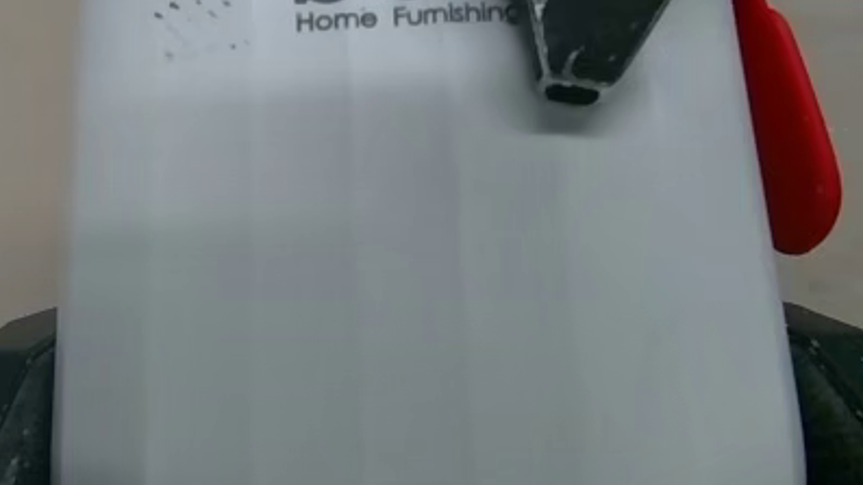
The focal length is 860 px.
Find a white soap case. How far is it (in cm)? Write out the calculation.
Pixel: (424, 353)
Opposite edges: (66, 268), (774, 268)
Span in pixels = 774 − 66 = 708 px
Actual span ≈ 5.7 cm
Distance from the camera = focal length × actual span ÷ span in pixels = 860 × 5.7 ÷ 708 = 6.9 cm
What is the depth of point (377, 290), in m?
0.065
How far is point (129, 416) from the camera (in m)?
0.064
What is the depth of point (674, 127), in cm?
6.8
